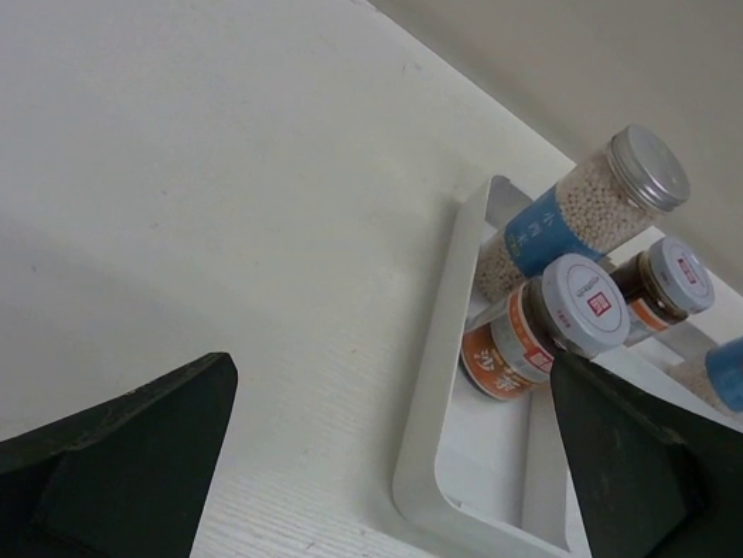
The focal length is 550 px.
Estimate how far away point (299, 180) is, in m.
0.371
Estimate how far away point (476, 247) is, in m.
0.371
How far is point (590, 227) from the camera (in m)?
0.345
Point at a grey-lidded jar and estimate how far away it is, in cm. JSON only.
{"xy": [634, 181], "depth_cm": 31.6}
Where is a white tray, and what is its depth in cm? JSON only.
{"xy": [467, 487], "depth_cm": 32.6}
